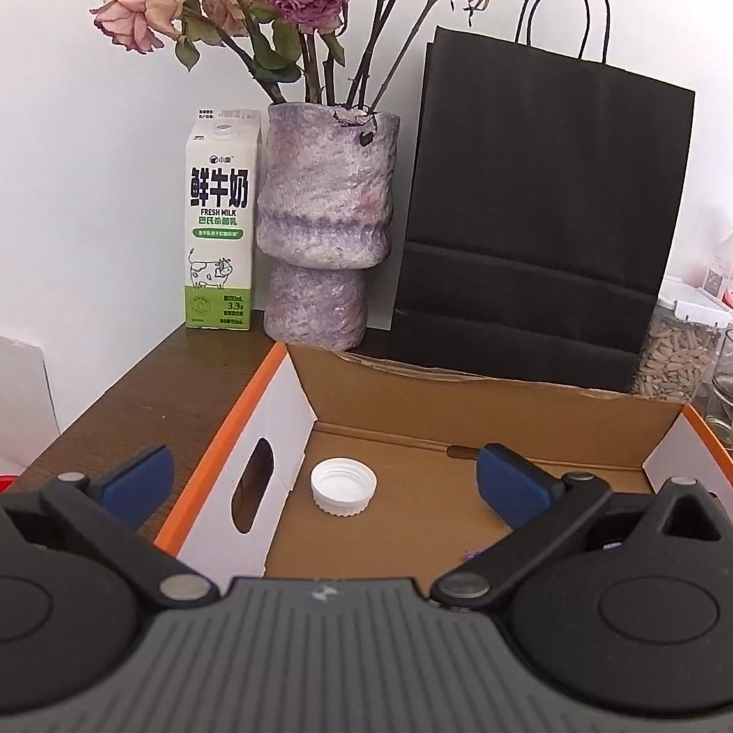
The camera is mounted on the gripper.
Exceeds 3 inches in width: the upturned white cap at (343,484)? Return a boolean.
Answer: false
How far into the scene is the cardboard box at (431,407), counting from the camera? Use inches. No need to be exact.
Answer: 13
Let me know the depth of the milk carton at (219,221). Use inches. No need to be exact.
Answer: 18
